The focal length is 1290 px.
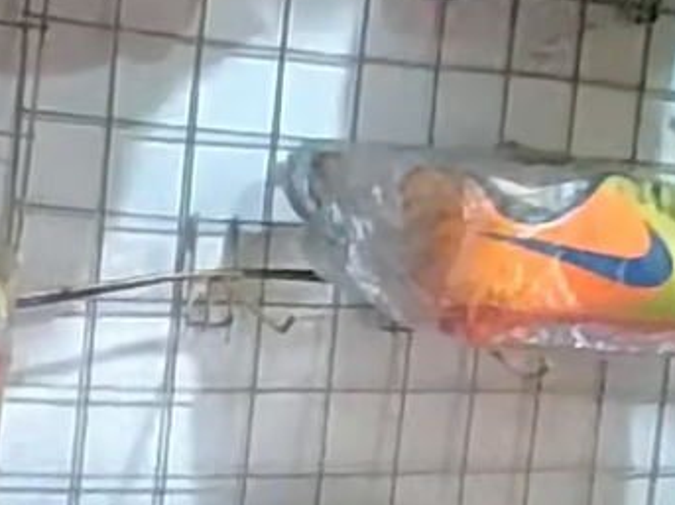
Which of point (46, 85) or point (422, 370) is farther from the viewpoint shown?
point (422, 370)

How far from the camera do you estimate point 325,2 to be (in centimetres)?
75.9

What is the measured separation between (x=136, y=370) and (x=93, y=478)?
0.069 m

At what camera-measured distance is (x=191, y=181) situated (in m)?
0.752

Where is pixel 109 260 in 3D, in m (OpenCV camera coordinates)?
(-0.131, 0.004, 0.739)

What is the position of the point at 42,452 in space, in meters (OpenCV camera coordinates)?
(-0.170, 0.115, 0.748)

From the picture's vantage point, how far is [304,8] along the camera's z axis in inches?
29.76

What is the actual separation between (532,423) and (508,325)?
226mm

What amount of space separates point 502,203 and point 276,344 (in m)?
0.196

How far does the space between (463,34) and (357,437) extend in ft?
0.855

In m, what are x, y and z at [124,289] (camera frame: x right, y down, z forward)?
(-0.122, 0.021, 0.743)

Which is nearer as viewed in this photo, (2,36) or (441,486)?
(2,36)

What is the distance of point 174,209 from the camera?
0.750 meters

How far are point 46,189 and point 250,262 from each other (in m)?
0.127

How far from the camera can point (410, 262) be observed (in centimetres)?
66.1

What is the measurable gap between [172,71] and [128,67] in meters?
0.025

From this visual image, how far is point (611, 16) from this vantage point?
32.44 inches

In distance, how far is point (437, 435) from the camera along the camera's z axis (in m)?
0.838

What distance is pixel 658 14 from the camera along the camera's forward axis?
0.830m

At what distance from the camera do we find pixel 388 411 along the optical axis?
824mm
